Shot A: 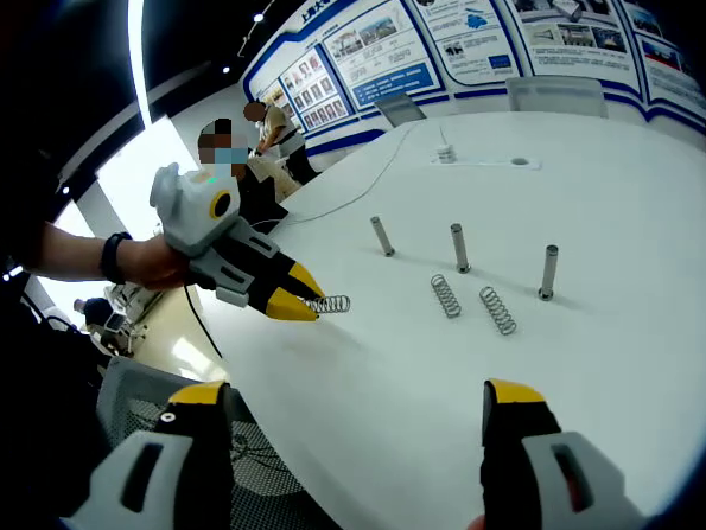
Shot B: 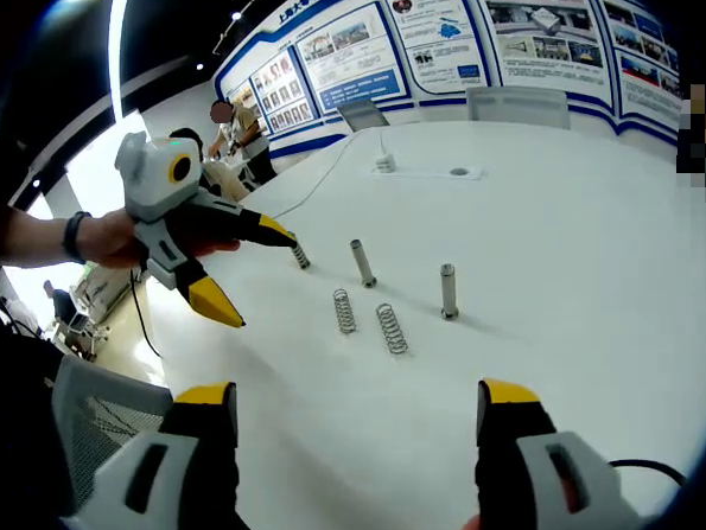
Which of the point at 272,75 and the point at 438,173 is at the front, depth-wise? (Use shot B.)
the point at 438,173

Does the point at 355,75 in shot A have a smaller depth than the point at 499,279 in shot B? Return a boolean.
false

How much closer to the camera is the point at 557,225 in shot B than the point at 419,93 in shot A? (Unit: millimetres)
1702 mm

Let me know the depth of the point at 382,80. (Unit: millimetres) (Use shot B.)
1892 mm

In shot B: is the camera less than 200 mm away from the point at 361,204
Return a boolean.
false

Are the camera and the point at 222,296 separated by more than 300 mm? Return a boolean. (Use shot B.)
false

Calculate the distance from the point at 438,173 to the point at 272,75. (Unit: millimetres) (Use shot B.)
3399 mm

